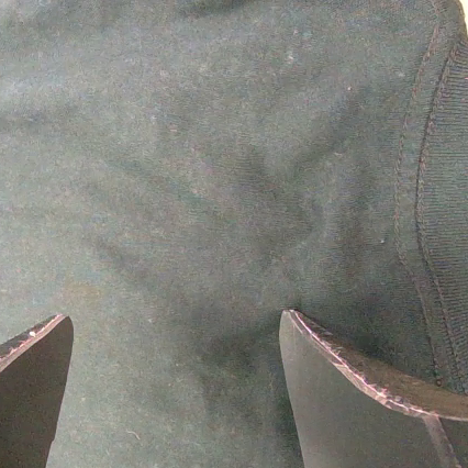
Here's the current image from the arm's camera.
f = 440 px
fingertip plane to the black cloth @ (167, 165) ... 75 mm.
